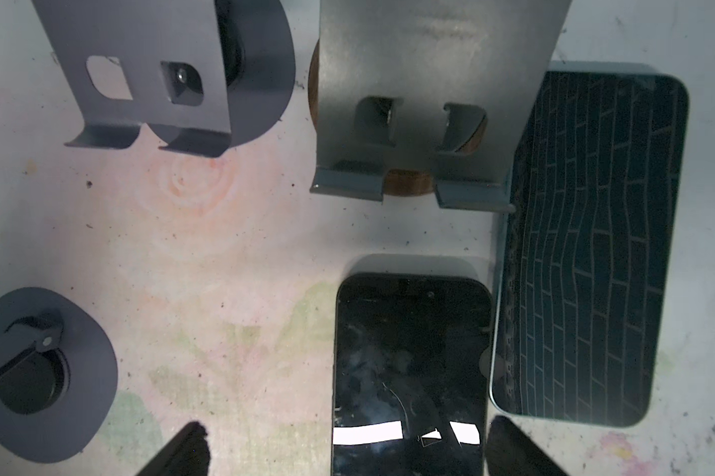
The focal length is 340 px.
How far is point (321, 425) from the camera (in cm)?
17.2
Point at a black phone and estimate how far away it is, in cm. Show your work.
Pixel: (412, 334)
Opposite edges: (333, 401), (485, 405)
Span in pixels = sqrt((485 - 333)^2 + (405 - 401)^2) = 152 px
Real span ≈ 7.1 cm
Depth = focal length * real span / span in pixels = 340 * 7.1 / 152 = 15.9 cm
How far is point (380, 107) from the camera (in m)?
0.12
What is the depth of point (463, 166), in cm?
12.0
